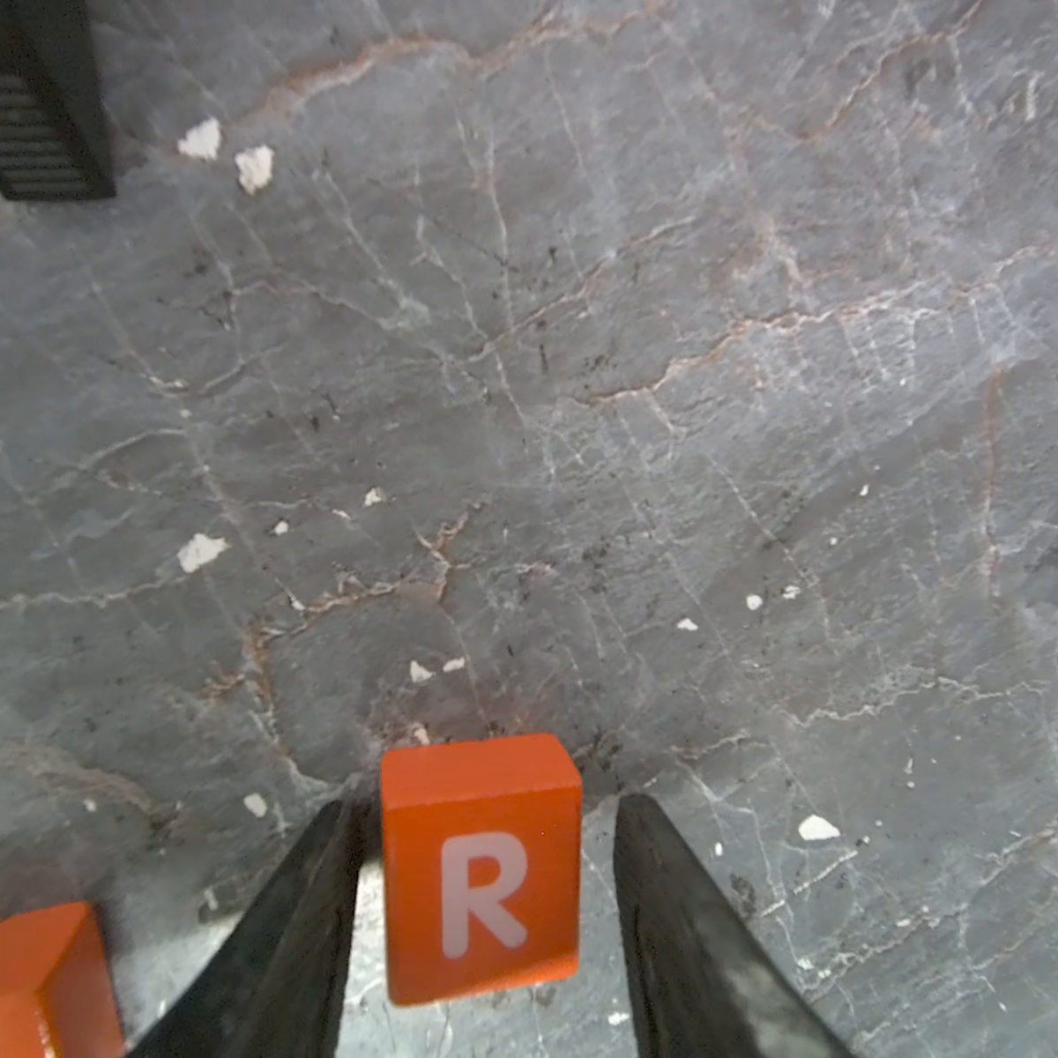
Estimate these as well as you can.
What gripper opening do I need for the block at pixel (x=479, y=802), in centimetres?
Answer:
~3 centimetres
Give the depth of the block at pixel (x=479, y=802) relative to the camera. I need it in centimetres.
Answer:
~8 centimetres
